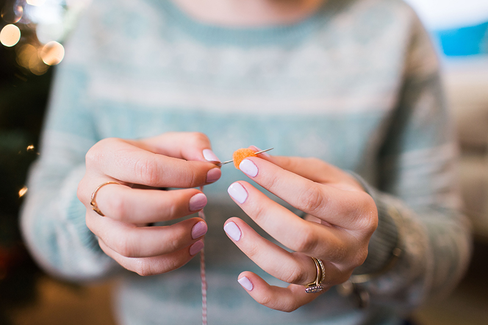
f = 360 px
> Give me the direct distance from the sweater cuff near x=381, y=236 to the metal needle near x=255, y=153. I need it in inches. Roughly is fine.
about 5 inches
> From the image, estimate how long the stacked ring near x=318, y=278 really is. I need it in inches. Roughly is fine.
about 1 inch
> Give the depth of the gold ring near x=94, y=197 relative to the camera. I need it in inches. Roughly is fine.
about 9 inches
